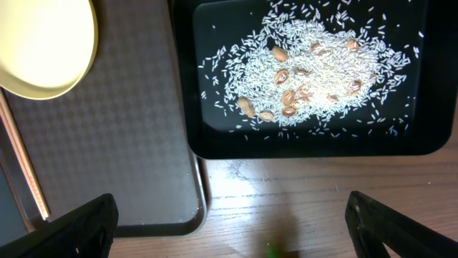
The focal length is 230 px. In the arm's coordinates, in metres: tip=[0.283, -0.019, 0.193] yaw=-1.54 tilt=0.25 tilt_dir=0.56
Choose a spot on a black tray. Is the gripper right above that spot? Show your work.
Black tray: at (428, 86)
Spot straight below the gripper: (248, 121)
Offset right in the image: about 0.193 m
Offset up in the image: about 0.047 m
Image right, in the arm's axes = (cos(yaw), sin(yaw)) = (cos(-1.54), sin(-1.54)) = (0.031, -1.000)
Image up, in the arm's axes = (-sin(yaw), cos(yaw)) = (1.000, 0.031)
Move = offset right * image right + offset up * image up = 0.193 * (0.031, -1.000) + 0.047 * (1.000, 0.031) = (0.053, -0.192) m
Target = tip + move = (0.283, -0.019) + (0.053, -0.192) = (0.336, -0.211) m
Distance to move = sqrt(0.053^2 + (-0.192)^2) = 0.199 m
Lined up (within 0.02 m)? 0.199 >= 0.02, so no
